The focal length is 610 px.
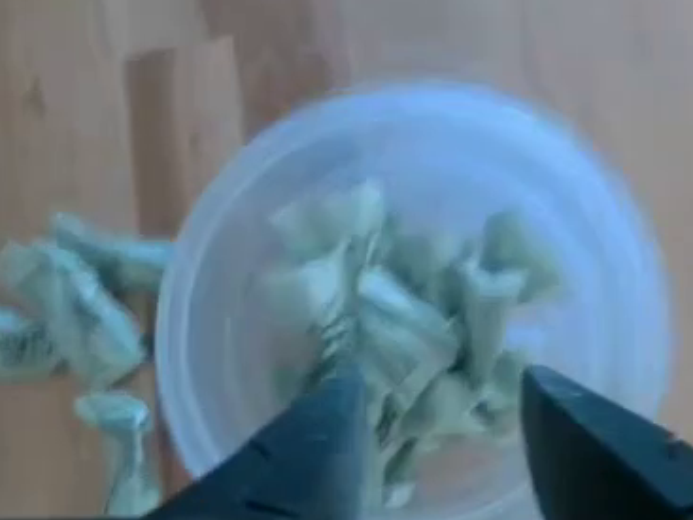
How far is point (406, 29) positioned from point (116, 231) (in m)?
0.134

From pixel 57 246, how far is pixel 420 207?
0.466 ft

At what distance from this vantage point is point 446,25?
0.235m

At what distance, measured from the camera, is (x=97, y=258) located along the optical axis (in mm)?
225

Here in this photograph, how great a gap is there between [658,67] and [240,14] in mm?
161

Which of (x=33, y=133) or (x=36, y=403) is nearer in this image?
(x=36, y=403)

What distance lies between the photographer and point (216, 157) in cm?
23.7

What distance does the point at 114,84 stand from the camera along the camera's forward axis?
0.821 feet

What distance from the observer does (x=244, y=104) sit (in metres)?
0.240

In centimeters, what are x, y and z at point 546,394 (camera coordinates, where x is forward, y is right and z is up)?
(8.9, 3.0, -2.0)

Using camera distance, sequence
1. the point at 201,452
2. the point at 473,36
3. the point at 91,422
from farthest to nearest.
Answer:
the point at 473,36
the point at 91,422
the point at 201,452

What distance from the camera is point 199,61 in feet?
0.810

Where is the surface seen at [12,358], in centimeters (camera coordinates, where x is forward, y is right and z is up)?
(22.4, -11.8, -3.5)

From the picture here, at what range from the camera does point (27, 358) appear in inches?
8.76

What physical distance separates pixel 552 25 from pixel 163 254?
0.550 feet

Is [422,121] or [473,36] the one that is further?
[473,36]

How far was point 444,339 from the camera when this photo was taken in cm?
15.8
